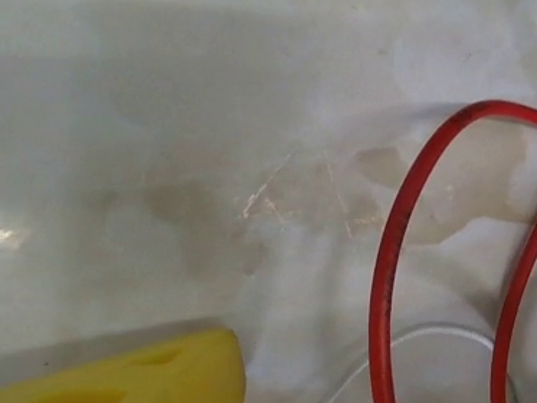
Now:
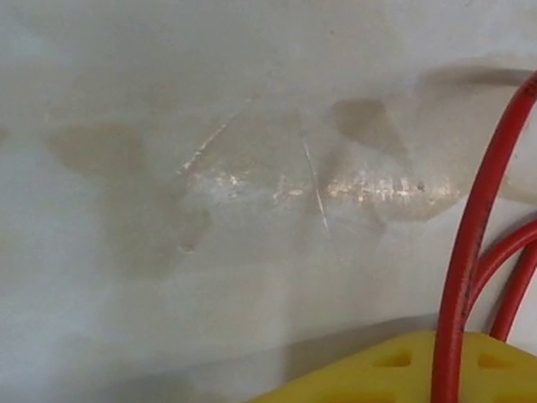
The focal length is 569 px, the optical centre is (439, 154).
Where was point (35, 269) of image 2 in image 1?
[140, 295]
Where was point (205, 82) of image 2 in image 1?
[255, 145]
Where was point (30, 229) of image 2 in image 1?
[136, 265]
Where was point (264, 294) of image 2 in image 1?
[309, 308]
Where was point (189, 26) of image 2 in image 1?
[241, 103]
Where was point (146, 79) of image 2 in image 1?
[212, 147]
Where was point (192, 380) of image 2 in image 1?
[256, 377]
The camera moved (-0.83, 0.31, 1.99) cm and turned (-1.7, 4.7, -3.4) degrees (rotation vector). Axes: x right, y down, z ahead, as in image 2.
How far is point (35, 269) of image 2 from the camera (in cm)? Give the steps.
Same point in image 1: (140, 295)
Lens distortion: too large to triangulate
Depth ≈ 6.6 cm
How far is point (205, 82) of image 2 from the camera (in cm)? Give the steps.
Same point in image 1: (255, 145)
Lens distortion: small
Without the rotation = (255, 145) rotated by (1.7, -4.7, 3.4) degrees = (203, 115)
Disparity in y = 115 − 82 = 33 px
Pixels from centre = 115 − 154 = -39 px
Depth = (focal length × move down − pixels from centre × move ahead) / disparity = (569 × 0.31 − (-39) × 1.99) / 33 = (176.39 − (-77.61)) / 33 = 254 / 33 = 7.7 cm
